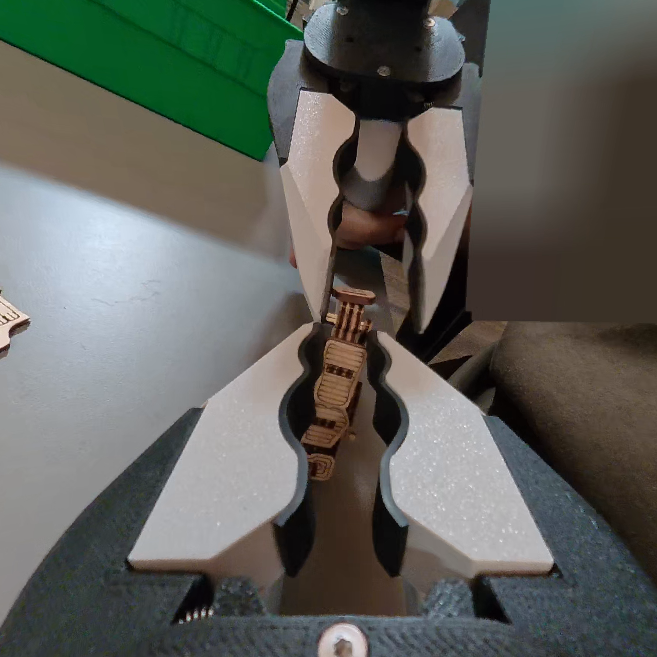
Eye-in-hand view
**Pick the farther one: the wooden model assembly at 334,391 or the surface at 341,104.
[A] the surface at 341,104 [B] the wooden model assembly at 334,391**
A

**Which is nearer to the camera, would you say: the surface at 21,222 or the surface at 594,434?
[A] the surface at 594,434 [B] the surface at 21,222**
A

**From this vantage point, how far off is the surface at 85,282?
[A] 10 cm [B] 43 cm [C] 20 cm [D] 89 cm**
C

